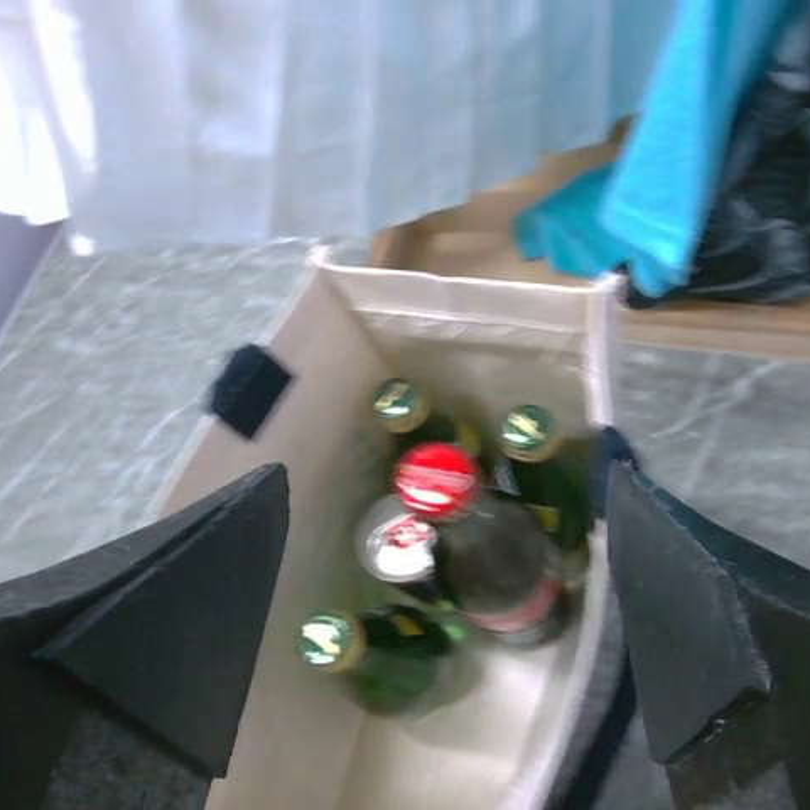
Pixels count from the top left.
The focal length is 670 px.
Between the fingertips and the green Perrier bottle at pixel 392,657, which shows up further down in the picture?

The green Perrier bottle at pixel 392,657 is further down in the picture.

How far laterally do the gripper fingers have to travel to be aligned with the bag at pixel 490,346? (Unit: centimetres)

Roughly 1.6 centimetres right for the bag at pixel 490,346.

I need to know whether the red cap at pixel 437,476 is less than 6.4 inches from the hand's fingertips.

yes

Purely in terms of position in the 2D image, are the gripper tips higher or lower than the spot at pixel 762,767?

In the 2D image, the gripper tips appear higher than the spot at pixel 762,767.

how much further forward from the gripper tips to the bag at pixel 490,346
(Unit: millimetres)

The bag at pixel 490,346 is 151 millimetres ahead.

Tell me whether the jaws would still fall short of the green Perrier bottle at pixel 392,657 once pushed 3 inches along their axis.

no

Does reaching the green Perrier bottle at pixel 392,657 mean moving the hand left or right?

Left, as far as I can tell.

